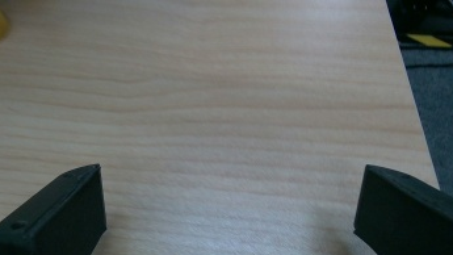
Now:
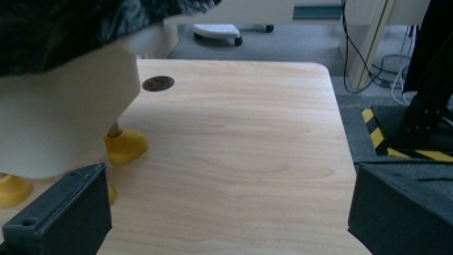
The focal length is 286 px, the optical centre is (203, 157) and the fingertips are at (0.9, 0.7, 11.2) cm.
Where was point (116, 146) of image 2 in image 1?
out of view
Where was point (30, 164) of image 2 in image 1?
out of view
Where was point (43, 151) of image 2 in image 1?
out of view
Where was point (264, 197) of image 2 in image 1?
[245, 22]
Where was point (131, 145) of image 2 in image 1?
out of view
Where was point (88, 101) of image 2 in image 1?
out of view
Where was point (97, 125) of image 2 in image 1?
out of view
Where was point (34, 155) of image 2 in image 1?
out of view
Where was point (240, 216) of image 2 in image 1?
[207, 47]
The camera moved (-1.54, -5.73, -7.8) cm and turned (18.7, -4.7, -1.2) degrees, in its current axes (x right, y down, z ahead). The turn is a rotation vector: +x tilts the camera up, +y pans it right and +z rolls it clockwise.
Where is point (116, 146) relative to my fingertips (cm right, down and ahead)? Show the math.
In image 1: out of view, so can't triangulate
Depth ≈ 30.4 cm
Right of the camera ≈ -9.4 cm
Down from the camera ≈ -1.2 cm
Offset = (right, down, depth) - fingertips = (-9.4, -1.2, 30.4) - (0.9, 0.7, 11.2) = (-10.3, -1.9, 19.2) cm
Between the fingers? no
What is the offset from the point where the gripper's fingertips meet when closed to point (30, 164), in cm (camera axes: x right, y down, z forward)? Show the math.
In image 1: out of view, so can't triangulate
Depth ≈ 20.0 cm
Right of the camera = (x - centre x) * depth / focal length = (30 - 203) * 20.0 / 286 = -12.1 cm
Down from the camera = (y - centre y) * depth / focal length = (164 - 157) * 20.0 / 286 = 0.5 cm
Offset = (right, down, depth) - fingertips = (-12.1, 0.5, 20.0) - (0.9, 0.7, 11.2) = (-13.0, -0.2, 8.8) cm
Between the fingers? no
